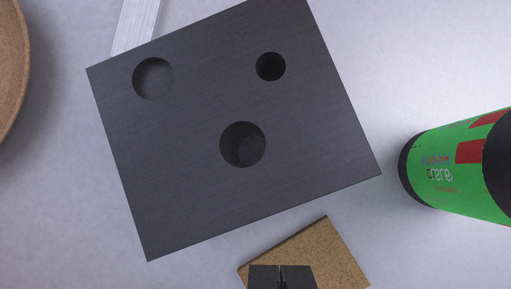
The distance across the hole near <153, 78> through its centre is 25 mm.
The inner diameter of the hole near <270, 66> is 16 mm.
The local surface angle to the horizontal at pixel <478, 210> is 90°.
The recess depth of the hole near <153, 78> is 6 mm.
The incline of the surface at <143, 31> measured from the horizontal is 0°.
